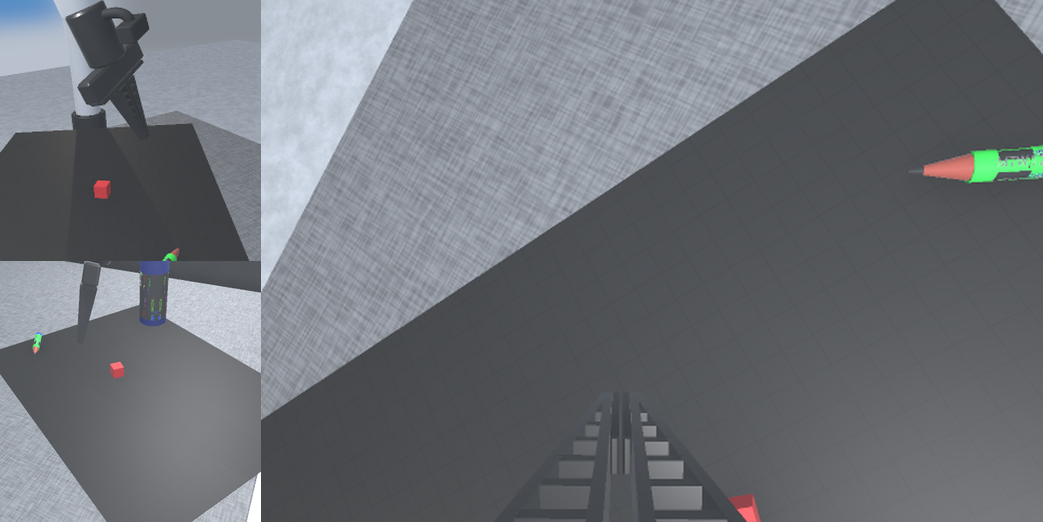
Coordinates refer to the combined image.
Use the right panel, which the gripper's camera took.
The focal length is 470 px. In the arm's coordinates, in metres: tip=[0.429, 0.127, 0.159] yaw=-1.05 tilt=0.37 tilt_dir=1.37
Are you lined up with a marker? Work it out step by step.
Marker: at (1006, 163)
Spot straight below the gripper: (671, 387)
Offset right in the picture ≈ 0.155 m
Offset up in the picture ≈ 0.104 m
Picture right, in the arm's axes = (cos(yaw), sin(yaw)) = (cos(-1.05), sin(-1.05)) = (0.498, -0.867)
Picture up, in the arm's axes = (-sin(yaw), cos(yaw)) = (0.867, 0.498)
Move = offset right × picture right + offset up × picture up = 0.155 × (0.498, -0.867) + 0.104 × (0.867, 0.498) = (0.167, -0.083) m
New position = tip + move = (0.429, 0.127) + (0.167, -0.083) = (0.596, 0.044) m
Distance to move = √(0.167² + (-0.083)²) = 0.186 m
Lined up (within 0.02 m)? 0.186 ≥ 0.02, so no
